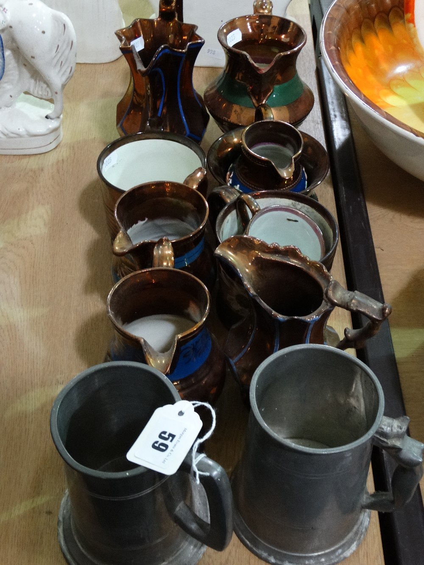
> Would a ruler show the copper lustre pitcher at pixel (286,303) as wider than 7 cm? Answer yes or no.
Yes.
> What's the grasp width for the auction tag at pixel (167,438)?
Looks like 3.2 cm.
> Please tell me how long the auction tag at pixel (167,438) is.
Estimated 4.9 cm.
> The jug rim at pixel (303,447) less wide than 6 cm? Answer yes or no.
No.
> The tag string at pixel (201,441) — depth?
It's 54.5 cm away.
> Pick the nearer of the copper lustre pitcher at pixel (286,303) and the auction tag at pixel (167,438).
Closer: the auction tag
